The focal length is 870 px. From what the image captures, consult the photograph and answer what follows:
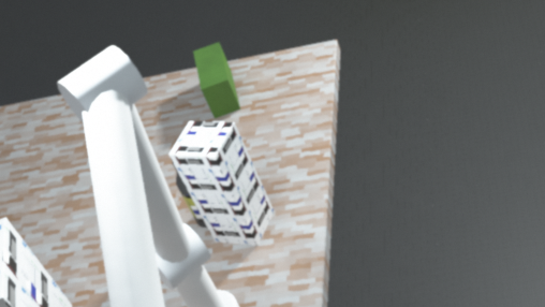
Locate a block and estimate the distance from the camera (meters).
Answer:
(216, 81), 1.616 meters

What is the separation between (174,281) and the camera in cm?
115.5

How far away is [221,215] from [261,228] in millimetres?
72

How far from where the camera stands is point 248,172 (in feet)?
4.396

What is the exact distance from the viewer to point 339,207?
256.5 centimetres

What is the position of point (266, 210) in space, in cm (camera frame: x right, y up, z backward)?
(-0.9, -9.2, -139.7)

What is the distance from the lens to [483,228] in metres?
2.336

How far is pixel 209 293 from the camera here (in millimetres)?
1215

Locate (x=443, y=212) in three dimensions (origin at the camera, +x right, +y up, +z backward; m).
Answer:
(0.480, -0.164, -2.424)

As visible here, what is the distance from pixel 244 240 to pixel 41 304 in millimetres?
315

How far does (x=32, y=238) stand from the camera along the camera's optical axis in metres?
1.560

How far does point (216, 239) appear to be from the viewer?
4.613 ft

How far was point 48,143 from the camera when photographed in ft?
5.791
